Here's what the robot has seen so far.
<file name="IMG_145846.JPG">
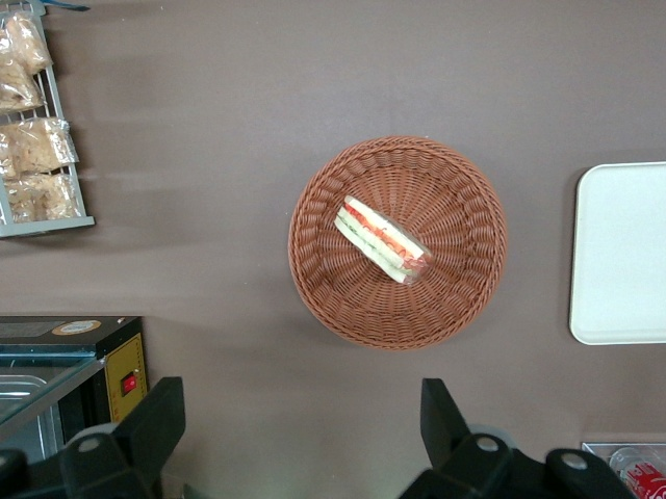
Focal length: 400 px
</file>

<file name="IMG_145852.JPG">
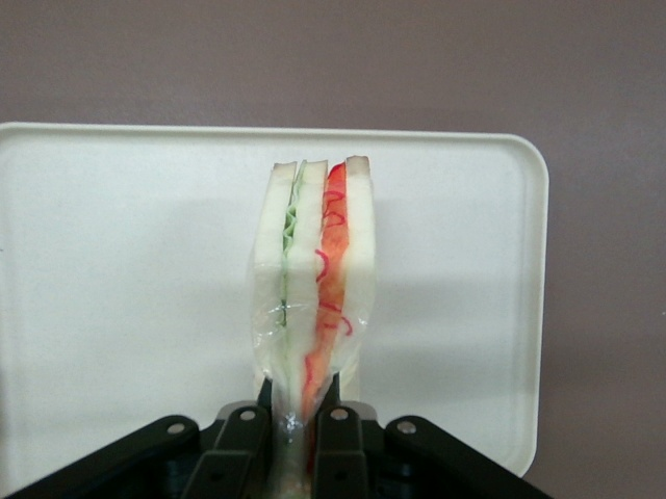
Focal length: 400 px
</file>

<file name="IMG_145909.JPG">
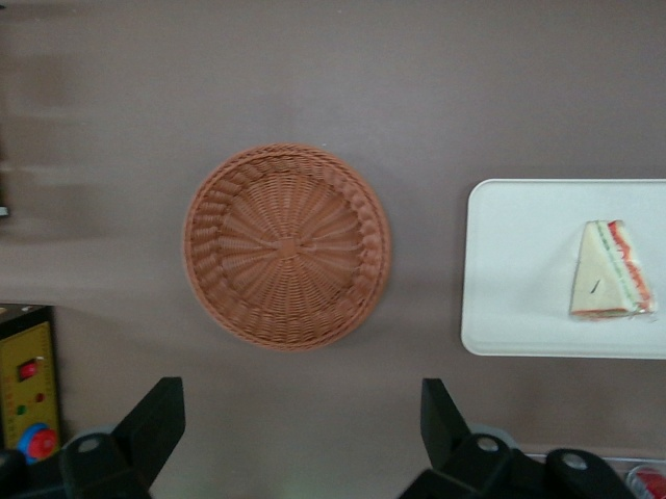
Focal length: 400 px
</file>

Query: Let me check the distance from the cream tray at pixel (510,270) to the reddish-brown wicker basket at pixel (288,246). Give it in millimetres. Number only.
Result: 331
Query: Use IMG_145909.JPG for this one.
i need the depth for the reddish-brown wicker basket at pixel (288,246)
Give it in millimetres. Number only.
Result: 601
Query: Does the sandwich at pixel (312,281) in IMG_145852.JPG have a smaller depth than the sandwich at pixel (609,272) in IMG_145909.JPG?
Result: Yes.
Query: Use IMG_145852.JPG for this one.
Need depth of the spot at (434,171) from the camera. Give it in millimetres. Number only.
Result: 285
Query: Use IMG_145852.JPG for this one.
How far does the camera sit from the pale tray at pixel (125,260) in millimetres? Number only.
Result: 263
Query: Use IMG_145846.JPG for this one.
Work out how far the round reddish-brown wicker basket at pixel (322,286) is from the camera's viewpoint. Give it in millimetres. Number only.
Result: 587
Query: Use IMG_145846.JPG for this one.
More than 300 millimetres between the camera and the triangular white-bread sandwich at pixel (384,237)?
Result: Yes.
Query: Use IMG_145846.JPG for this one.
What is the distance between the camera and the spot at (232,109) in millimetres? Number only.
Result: 575
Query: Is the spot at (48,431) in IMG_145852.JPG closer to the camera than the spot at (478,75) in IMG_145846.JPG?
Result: Yes.
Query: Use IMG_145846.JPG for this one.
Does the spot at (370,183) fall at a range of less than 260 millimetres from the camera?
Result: No.
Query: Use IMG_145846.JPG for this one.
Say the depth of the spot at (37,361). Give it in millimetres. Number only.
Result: 517
